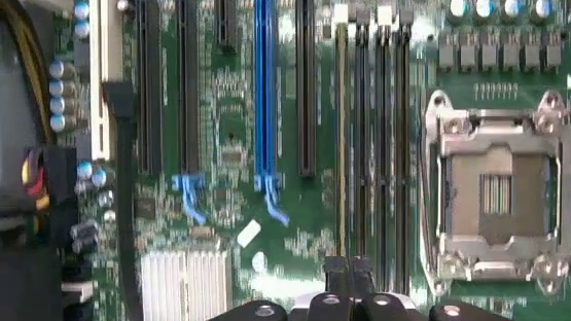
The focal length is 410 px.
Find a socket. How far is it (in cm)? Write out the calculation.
Position in the image: (499, 187)
Edges: (497, 109), (501, 279)
Span in pixels = sqrt((501 - 497)^2 + (279 - 109)^2) = 170 px
Physical span ≈ 8.5 cm
Depth = focal length * physical span / span in pixels = 410 * 8.5 / 170 = 20.5 cm
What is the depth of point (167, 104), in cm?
21.2
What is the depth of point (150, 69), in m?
0.21
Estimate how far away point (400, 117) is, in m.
0.20
